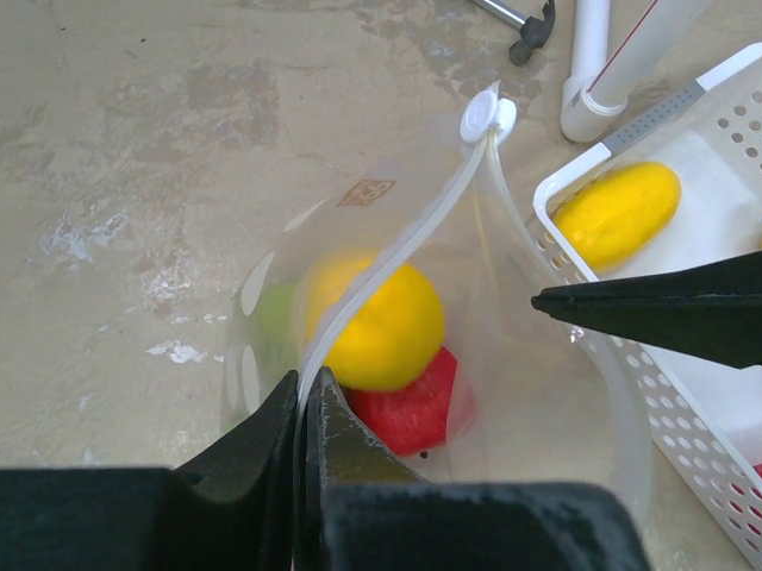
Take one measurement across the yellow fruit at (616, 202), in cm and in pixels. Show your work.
True span ≈ 5.1 cm
Edges: (598, 179), (648, 241)
Apparent span = √((648 − 598)² + (241 − 179)²) = 80 px
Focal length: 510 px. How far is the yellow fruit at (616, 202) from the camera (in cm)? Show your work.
Depth = focal length × true span / apparent span = 510 × 5.1 / 80 = 32.5 cm
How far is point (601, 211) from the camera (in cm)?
32.0
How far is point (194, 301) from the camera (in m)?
0.371
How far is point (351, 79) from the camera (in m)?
0.417
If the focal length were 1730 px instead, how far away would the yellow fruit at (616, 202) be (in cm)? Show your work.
Depth = focal length × true span / apparent span = 1730 × 5.1 / 80 = 110.3 cm
